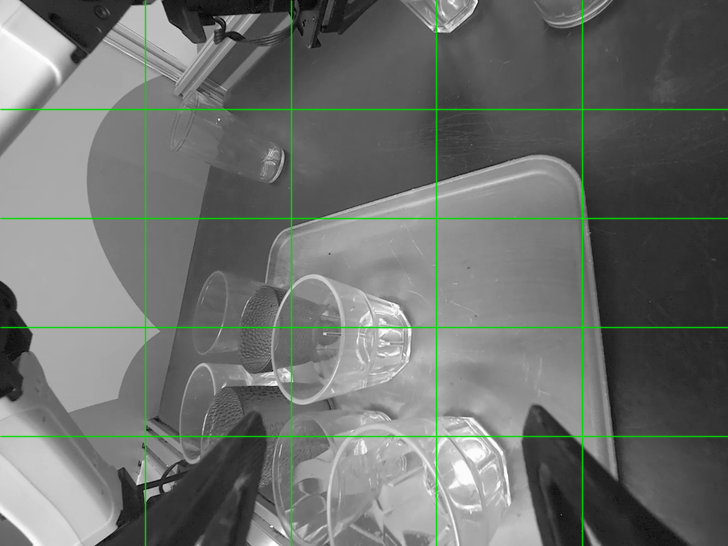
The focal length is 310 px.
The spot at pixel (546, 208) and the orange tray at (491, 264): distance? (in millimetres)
54

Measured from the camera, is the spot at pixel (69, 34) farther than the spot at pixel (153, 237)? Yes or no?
no

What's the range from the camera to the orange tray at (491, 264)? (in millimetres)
231

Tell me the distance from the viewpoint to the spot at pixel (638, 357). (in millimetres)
167

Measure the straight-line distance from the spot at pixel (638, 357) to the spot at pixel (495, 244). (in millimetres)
107

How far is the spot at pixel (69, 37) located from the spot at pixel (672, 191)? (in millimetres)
363

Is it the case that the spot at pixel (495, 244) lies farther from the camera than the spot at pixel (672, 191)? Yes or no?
yes

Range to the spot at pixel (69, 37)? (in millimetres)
183

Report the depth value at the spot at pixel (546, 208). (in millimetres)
209

